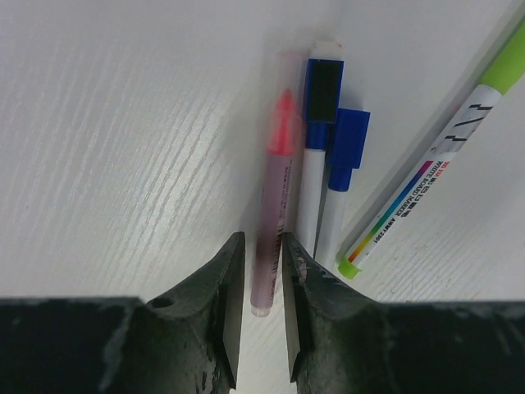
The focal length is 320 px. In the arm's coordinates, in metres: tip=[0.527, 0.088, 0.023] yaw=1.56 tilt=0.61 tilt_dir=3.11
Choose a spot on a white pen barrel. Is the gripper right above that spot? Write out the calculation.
White pen barrel: at (314, 158)
Going straight down, the gripper lands at: (262, 237)
Gap right in the image ~ 0.022 m
Gap up in the image ~ 0.038 m
Image right, in the arm's axes = (cos(yaw), sin(yaw)) = (cos(1.56), sin(1.56)) = (0.011, 1.000)
Image up, in the arm's axes = (-sin(yaw), cos(yaw)) = (-1.000, 0.011)
Move = gap right * image right + gap up * image up = 0.022 * (0.011, 1.000) + 0.038 * (-1.000, 0.011) = (-0.038, 0.022) m
New position = tip + move = (0.527, 0.088) + (-0.038, 0.022) = (0.489, 0.110) m
Distance to move = sqrt((-0.038)**2 + 0.022**2) = 0.044 m
Lined up (within 0.02 m)? 0.044 >= 0.02, so no
